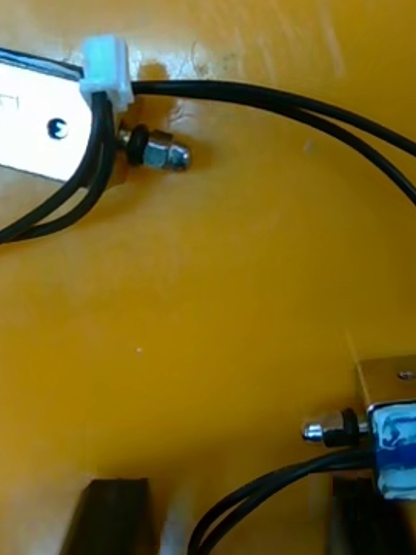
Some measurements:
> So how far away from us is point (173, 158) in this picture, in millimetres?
About 82 mm
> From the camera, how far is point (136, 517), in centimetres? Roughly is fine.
About 10 cm
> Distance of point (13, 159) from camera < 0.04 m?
No
